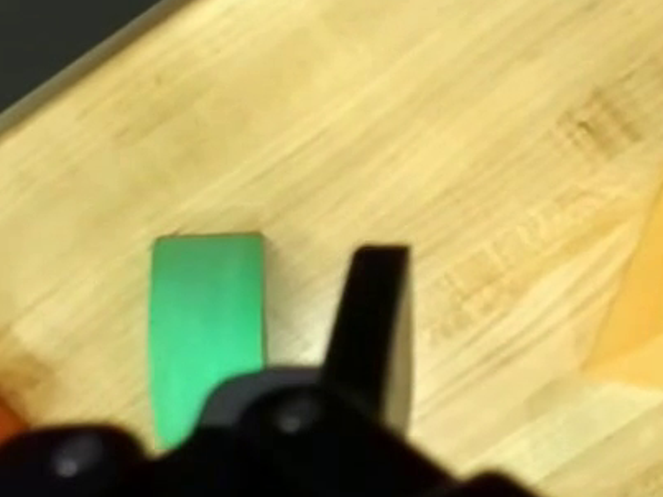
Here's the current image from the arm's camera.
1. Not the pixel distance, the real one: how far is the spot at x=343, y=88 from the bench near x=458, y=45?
42 mm.
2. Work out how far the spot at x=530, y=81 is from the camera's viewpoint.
412 mm.
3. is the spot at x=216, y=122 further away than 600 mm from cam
No.
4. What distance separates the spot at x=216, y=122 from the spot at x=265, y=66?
26 mm.
